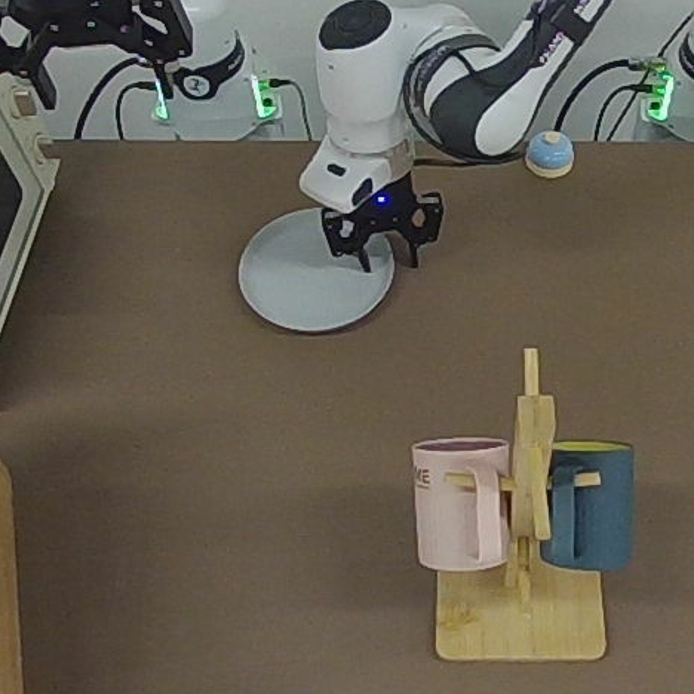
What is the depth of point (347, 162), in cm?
93.5
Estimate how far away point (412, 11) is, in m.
0.879
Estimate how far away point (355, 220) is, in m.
1.042
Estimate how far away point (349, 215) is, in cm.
103.6
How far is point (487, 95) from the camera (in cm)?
83.5
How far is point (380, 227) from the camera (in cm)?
105.9
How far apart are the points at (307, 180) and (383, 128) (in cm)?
9.9
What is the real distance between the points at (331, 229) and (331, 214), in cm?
1.7
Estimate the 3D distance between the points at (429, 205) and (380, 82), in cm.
21.9
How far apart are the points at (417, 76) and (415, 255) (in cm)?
28.3
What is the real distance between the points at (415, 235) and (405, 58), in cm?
26.3
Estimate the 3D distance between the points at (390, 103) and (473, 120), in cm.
9.5
